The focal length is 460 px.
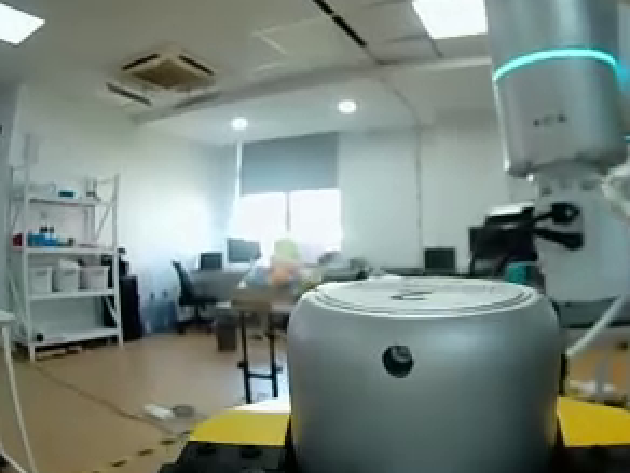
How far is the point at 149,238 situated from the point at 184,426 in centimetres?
336.5

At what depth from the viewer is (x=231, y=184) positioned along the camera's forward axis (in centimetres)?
607.6

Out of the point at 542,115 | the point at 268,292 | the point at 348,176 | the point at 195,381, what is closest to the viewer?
the point at 542,115

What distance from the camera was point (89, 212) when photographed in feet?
15.55

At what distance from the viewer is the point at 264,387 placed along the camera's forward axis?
3010 millimetres

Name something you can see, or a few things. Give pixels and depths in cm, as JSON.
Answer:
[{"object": "inspection probe", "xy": [426, 469], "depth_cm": 6.8}]

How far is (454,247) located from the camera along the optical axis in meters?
4.87

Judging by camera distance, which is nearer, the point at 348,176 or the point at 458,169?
the point at 458,169

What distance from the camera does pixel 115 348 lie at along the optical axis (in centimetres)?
429.1

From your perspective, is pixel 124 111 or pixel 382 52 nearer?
pixel 382 52

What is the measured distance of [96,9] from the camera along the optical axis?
2.75m

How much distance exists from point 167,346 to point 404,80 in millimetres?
3570

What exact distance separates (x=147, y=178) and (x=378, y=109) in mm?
2906

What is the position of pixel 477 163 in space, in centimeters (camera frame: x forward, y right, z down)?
(477.3, 178.4, -81.2)

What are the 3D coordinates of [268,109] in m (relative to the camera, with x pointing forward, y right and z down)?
(4.810, -0.538, -1.349)

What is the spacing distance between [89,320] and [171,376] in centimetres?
173.2

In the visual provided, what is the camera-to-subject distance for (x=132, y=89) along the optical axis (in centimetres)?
433.3

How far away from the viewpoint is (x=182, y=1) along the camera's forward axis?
276.3 cm
